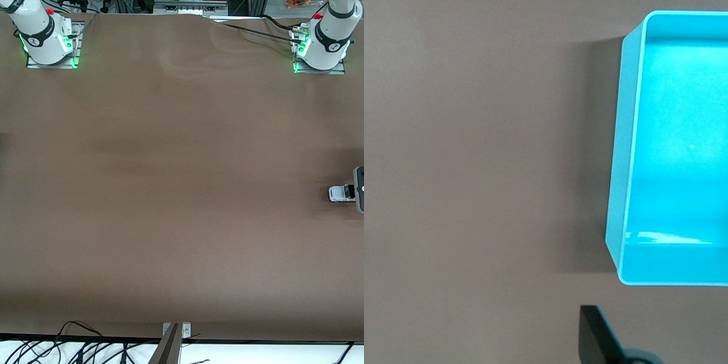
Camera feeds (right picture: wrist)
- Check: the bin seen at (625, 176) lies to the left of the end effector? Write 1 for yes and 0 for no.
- 0
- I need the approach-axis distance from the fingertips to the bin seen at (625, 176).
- Something like 11.3 inches.
